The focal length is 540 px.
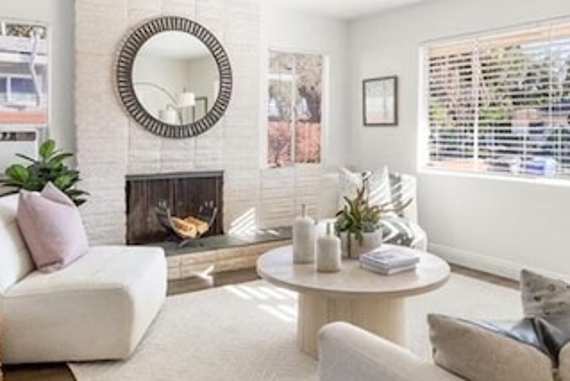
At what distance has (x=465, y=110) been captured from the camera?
4859 mm

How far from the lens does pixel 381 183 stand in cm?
485

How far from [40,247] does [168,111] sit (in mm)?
2134

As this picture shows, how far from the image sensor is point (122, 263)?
3.25m

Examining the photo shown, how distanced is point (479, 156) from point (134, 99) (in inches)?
122

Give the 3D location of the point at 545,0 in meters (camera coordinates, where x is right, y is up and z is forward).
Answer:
(2.05, 1.49, 4.03)

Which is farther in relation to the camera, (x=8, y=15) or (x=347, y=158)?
(x=347, y=158)

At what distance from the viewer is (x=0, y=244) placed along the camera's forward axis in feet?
9.70

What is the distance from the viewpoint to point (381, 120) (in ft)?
18.6

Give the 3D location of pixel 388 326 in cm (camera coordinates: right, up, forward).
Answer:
(54, -68, 284)

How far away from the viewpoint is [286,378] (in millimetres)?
2746

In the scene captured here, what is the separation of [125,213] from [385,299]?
2.84m

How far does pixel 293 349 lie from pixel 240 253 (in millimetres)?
1843

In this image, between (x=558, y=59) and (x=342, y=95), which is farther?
(x=342, y=95)

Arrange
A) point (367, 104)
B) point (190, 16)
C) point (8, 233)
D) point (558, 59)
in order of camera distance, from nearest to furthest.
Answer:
1. point (8, 233)
2. point (558, 59)
3. point (190, 16)
4. point (367, 104)

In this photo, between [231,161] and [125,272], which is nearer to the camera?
[125,272]

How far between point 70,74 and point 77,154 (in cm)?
68

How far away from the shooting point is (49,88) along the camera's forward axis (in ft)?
14.7

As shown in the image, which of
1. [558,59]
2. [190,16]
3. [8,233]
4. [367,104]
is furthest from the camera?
[367,104]

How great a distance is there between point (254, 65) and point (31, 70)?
78.7 inches

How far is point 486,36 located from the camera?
456cm

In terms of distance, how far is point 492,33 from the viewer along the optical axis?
449cm

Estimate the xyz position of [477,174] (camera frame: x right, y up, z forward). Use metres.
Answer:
(1.72, 0.15, 4.74)
